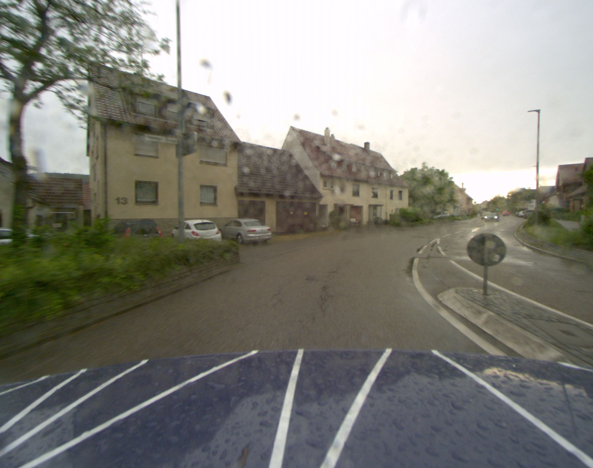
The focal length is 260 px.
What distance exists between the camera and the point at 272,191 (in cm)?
2109

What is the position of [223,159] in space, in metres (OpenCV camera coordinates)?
(-5.20, -5.38, 18.50)

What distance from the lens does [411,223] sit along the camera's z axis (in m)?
32.0

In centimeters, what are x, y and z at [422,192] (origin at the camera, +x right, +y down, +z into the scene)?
(2012, -661, 4063)

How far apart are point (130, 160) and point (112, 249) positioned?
1082 centimetres

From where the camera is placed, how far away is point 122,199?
14.9 metres

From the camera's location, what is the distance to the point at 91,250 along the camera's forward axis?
5990mm

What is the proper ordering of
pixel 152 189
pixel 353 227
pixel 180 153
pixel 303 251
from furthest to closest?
1. pixel 353 227
2. pixel 152 189
3. pixel 303 251
4. pixel 180 153

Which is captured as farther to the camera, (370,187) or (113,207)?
(370,187)

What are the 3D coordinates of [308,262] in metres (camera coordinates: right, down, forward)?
(0.45, 1.01, 9.31)

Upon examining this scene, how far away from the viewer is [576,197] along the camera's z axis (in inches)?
1640

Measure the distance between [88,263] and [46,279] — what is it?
68 cm

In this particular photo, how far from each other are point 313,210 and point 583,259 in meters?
17.8

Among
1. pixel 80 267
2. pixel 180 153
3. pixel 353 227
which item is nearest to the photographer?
pixel 80 267

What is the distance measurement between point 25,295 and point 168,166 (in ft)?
47.0

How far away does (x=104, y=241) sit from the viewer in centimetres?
653

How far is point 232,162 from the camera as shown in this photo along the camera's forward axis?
18.8m

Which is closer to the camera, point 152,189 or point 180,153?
point 180,153

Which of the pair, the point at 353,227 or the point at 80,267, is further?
the point at 353,227

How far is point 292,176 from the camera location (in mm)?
24515

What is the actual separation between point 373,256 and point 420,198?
33989 mm

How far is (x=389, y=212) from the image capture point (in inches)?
1309

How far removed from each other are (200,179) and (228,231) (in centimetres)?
431
